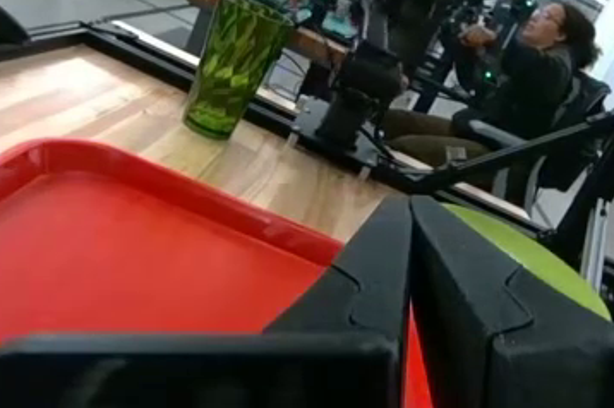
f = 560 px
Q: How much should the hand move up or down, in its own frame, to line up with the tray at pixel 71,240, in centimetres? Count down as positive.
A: 14.8
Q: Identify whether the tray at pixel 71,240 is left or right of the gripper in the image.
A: left
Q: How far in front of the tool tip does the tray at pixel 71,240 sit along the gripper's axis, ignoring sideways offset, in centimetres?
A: 23.2
